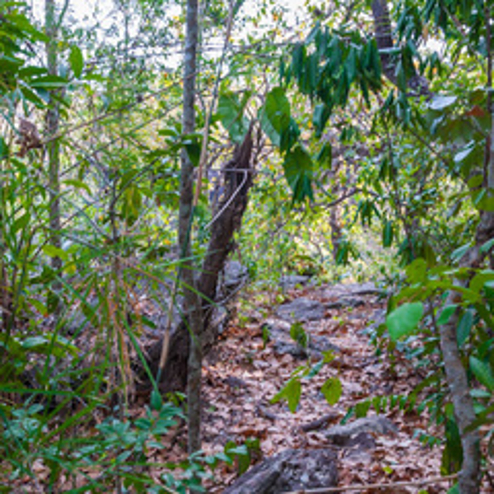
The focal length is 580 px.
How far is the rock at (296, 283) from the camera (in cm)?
760.0
